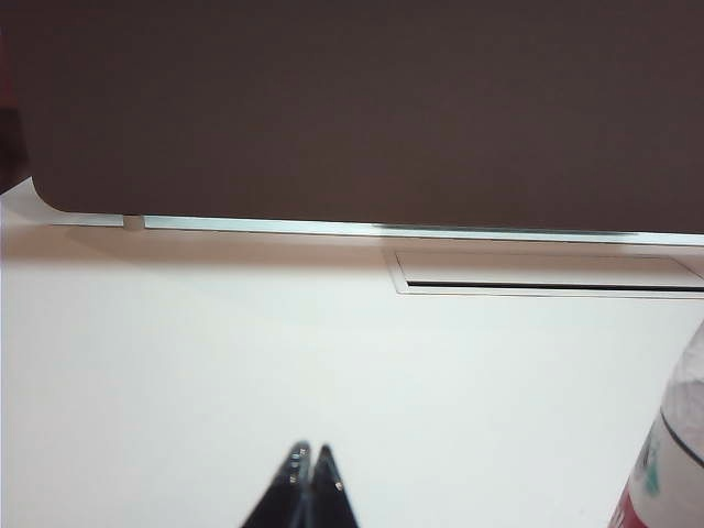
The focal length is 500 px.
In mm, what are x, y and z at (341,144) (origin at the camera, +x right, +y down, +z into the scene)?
(-23, -139, 574)

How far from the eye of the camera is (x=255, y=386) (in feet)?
1.205

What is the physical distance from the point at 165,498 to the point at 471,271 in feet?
1.306

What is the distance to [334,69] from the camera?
531 millimetres

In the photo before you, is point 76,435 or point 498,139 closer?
point 76,435

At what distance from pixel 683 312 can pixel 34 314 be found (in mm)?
624

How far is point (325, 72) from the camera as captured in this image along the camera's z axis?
53.1 cm

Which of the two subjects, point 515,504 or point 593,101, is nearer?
point 515,504

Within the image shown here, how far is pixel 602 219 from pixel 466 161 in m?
0.210

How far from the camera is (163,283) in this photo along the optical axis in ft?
1.636

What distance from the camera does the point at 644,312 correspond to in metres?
0.516

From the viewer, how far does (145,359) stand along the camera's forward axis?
388mm

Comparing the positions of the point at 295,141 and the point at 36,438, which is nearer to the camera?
the point at 36,438

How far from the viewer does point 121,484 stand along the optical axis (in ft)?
0.931

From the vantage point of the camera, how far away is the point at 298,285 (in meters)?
0.514

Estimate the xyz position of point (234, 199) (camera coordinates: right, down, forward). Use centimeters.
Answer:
(-15.1, -7.9, 59.8)

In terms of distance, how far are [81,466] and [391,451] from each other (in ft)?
0.604
